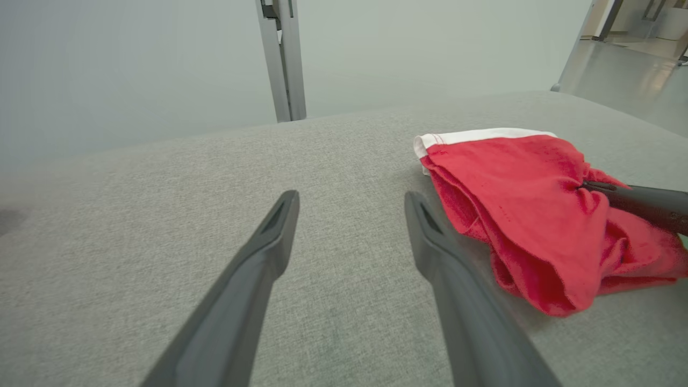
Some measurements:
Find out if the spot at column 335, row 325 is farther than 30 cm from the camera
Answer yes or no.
no
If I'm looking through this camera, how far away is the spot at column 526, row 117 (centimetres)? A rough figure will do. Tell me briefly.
Roughly 36 cm from the viewpoint.
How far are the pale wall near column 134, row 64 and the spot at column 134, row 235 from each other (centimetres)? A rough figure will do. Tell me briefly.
Looks like 47 cm.
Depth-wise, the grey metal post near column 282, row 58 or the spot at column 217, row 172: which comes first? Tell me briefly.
Looks like the spot at column 217, row 172.
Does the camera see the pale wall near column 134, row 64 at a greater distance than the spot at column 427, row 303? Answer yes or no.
yes
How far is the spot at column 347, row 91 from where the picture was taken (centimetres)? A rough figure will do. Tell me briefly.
The camera is 67 cm from the spot at column 347, row 91.
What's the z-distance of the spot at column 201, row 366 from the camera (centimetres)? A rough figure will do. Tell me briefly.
I'd say 5 cm.
